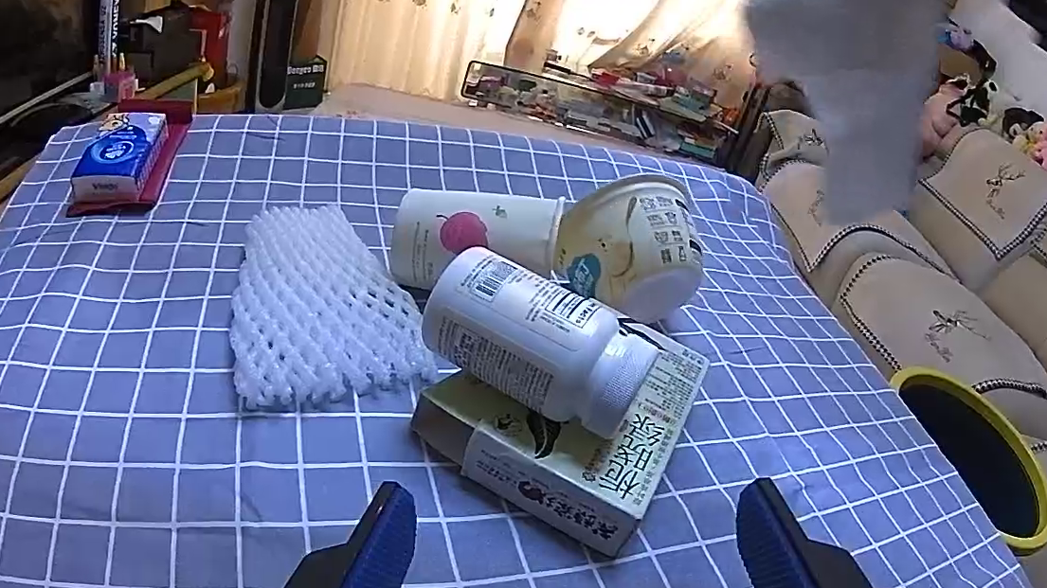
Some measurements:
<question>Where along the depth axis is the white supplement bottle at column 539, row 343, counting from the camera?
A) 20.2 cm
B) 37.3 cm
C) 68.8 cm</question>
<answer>A</answer>
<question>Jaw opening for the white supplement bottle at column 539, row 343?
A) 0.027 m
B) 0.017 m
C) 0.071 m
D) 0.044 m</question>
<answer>D</answer>
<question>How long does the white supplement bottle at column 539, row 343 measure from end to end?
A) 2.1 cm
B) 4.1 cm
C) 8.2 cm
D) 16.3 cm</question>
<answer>C</answer>
